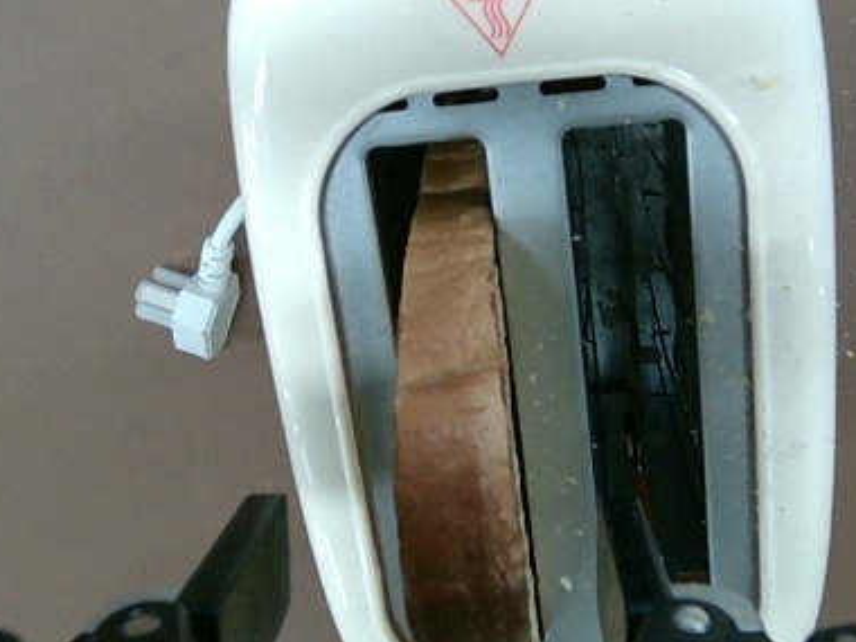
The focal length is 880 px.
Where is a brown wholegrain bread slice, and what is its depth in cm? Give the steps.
Pixel: (460, 442)
Endpoints: (395, 451), (513, 438)
Size in pixels = sqrt((513 - 395)**2 + (451 - 438)**2) = 119 px
Real size ~ 1.8 cm
Distance = focal length * real size / size in pixels = 880 * 1.8 / 119 = 13.3 cm
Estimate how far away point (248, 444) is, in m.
0.384
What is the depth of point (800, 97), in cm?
17.3
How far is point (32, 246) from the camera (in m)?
0.365
